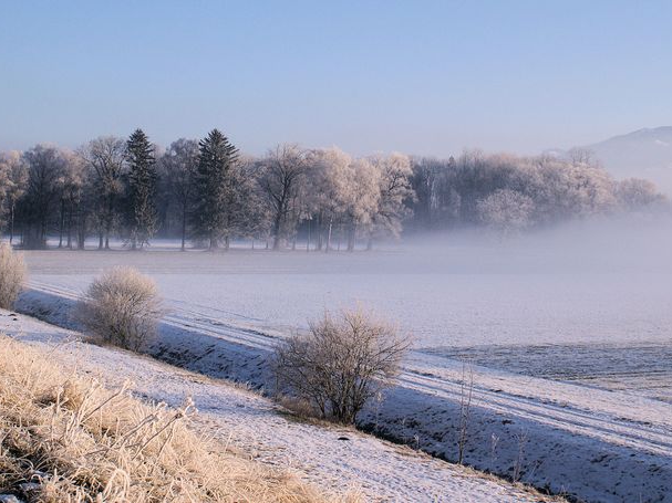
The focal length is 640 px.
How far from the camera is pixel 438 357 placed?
23.9m

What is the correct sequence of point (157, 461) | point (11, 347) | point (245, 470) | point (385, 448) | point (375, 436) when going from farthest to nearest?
point (375, 436)
point (385, 448)
point (11, 347)
point (245, 470)
point (157, 461)

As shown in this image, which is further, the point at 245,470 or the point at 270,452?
the point at 270,452

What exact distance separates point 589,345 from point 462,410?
14.1 metres

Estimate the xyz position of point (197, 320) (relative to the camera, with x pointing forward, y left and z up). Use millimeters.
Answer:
(30070, 6649, -3296)

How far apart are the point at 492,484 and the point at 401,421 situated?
20.2 ft

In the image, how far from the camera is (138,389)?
13.4 metres

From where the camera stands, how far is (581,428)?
591 inches

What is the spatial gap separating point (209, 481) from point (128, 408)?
5.44 feet

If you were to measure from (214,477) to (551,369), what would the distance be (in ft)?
65.1

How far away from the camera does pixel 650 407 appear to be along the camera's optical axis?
1769 centimetres

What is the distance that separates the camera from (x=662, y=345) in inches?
1099

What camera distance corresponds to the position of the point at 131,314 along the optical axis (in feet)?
79.9

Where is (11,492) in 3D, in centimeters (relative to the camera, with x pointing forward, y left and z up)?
(419, 221, -165)

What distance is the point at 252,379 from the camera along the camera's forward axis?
68.6 ft

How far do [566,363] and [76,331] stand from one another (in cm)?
1990

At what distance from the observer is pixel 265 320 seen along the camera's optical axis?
31.5 metres

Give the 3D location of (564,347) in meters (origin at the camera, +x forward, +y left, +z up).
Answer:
(27.06, -9.41, -4.00)

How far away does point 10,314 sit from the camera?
89.0 ft

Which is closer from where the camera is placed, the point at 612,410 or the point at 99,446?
the point at 99,446

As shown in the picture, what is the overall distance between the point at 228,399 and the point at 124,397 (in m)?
8.74

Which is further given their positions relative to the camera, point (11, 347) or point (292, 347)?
point (292, 347)

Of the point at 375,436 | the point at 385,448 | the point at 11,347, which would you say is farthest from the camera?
the point at 375,436
